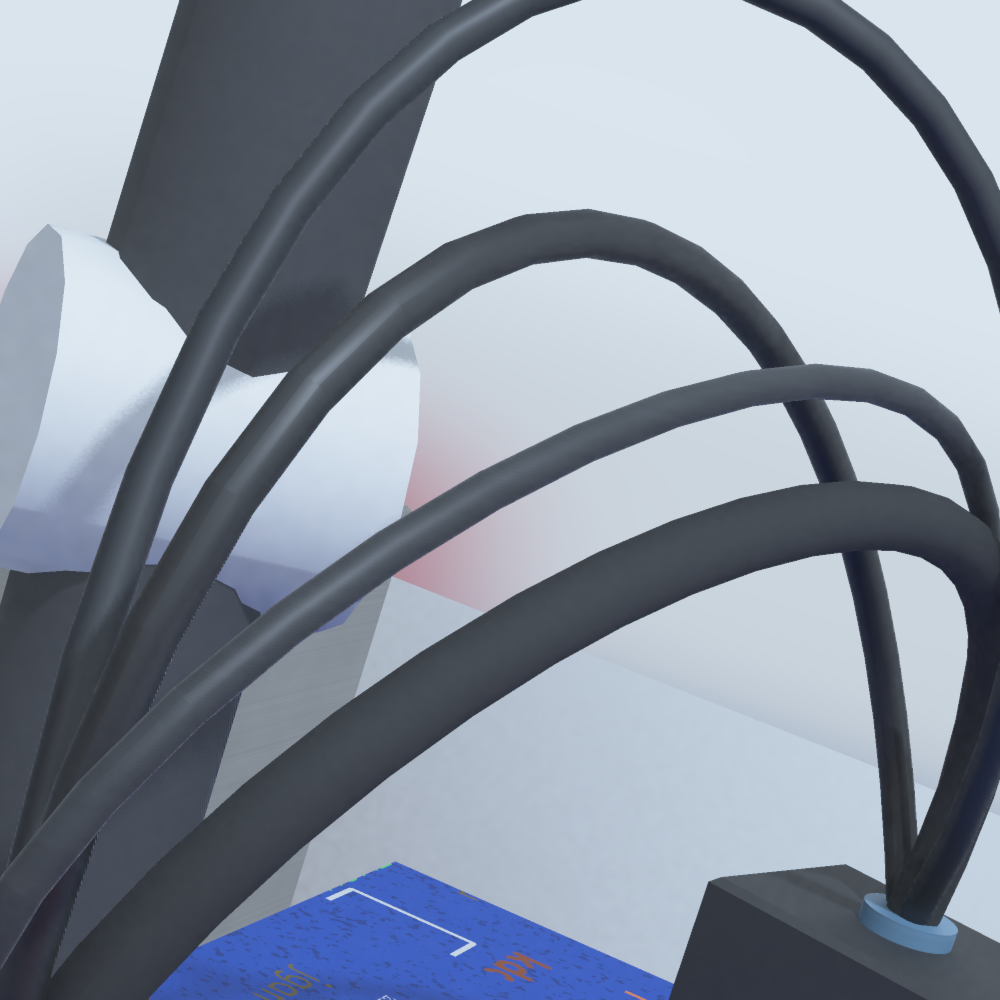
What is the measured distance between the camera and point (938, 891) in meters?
0.59

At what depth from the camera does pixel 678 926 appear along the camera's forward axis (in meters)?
3.38

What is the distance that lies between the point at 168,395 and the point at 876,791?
4255 millimetres

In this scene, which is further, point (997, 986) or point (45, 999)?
point (997, 986)

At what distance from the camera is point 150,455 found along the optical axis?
0.40m

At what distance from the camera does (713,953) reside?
23.53 inches

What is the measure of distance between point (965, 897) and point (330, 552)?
11.938 feet

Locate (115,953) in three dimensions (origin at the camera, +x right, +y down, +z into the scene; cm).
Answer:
(-5.8, 6.9, 36.6)

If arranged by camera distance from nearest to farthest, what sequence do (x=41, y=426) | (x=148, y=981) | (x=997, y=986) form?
(x=148, y=981), (x=41, y=426), (x=997, y=986)

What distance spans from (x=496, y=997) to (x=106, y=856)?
0.31 metres

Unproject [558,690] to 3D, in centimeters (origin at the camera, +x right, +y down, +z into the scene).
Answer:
(11.0, 35.9, 456.1)

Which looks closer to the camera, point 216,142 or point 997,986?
point 216,142

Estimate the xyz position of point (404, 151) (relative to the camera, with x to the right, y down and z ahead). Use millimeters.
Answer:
(-20, -73, 507)

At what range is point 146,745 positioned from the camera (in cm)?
32.6

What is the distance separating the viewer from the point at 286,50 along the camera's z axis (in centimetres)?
48.3

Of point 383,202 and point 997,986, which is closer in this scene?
point 383,202

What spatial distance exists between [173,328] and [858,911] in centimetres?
23.7

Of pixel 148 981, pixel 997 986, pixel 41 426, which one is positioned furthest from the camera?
pixel 997 986

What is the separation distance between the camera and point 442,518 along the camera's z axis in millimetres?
355

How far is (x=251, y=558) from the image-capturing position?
50.9 cm

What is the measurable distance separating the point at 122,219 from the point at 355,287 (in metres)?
0.05

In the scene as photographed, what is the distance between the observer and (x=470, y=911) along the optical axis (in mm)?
878

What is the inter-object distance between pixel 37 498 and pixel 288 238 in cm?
10.4
